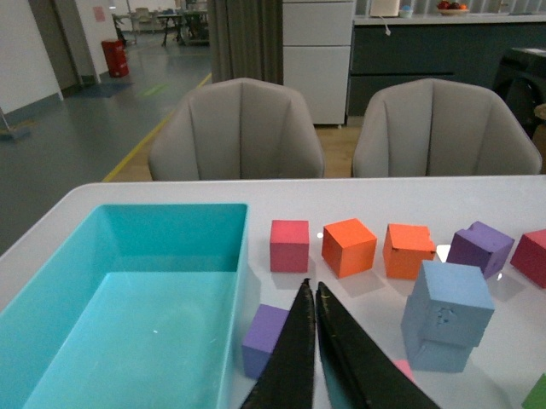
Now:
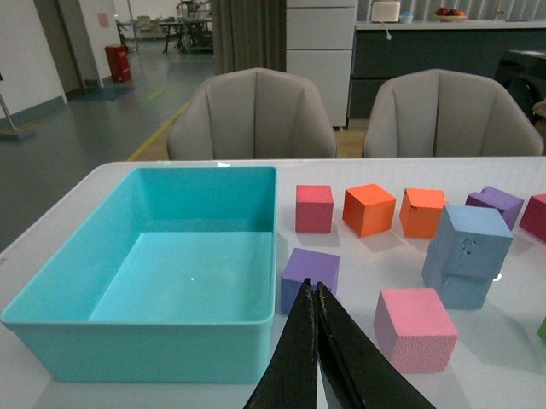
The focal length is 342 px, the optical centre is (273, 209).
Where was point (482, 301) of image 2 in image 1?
[463, 365]
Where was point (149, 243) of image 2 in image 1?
[114, 286]
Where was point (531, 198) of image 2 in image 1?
[523, 236]
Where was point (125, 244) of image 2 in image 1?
[87, 289]
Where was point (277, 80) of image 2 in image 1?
[263, 92]
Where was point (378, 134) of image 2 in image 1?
[368, 149]
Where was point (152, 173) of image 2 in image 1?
[117, 210]
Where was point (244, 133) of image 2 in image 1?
[229, 147]
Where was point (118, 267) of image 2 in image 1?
[77, 317]
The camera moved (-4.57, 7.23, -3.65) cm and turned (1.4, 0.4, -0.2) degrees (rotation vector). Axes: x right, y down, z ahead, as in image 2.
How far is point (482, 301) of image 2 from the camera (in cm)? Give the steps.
In image 1: (463, 365)
Lens distortion: small
Without the rotation = (463, 365) rotated by (-1.4, -0.4, 0.2) degrees = (461, 375)
Shift in y = 375 - 301 = 74 px
Pixels from centre = 375 - 209 = 166 px
Depth = (focal length * move down - pixels from centre * move ahead) / shift = (342 * 7.23 - 166 * (-3.65)) / 74 = (2472.66 - (-605.9)) / 74 = 3078.56 / 74 = 41.6 cm
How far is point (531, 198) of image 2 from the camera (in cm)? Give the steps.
In image 1: (523, 236)
Lens distortion: small
Without the rotation = (523, 236) rotated by (-1.4, -0.4, 0.2) degrees = (520, 245)
Shift in y = 245 - 198 = 47 px
Pixels from centre = 245 - 209 = 36 px
Depth = (focal length * move down - pixels from centre * move ahead) / shift = (342 * 7.23 - 36 * (-3.65)) / 47 = (2472.66 - (-131.4)) / 47 = 2604.06 / 47 = 55.4 cm
